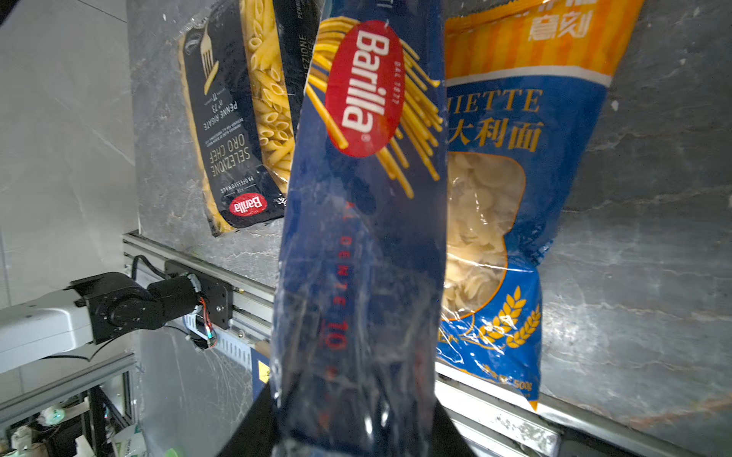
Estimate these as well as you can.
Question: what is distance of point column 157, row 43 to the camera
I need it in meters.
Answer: 0.451 meters

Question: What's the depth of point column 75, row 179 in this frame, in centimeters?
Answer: 52.8 centimeters

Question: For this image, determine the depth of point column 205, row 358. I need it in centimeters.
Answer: 45.8 centimeters

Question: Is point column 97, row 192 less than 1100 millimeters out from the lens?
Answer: yes

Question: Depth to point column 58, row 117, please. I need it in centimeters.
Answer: 49.8 centimeters

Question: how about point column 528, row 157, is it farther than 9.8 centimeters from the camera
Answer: yes

